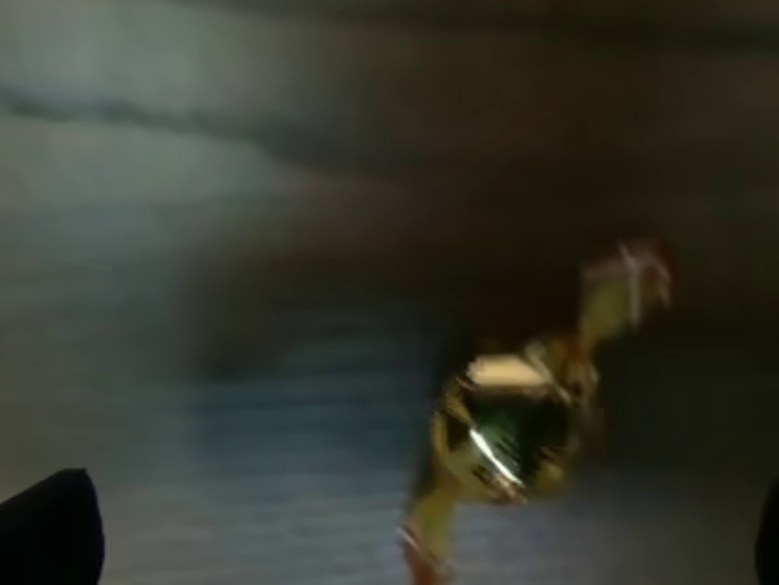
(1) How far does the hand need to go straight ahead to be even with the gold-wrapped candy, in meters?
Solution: 0.011
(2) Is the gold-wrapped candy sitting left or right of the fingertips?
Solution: right
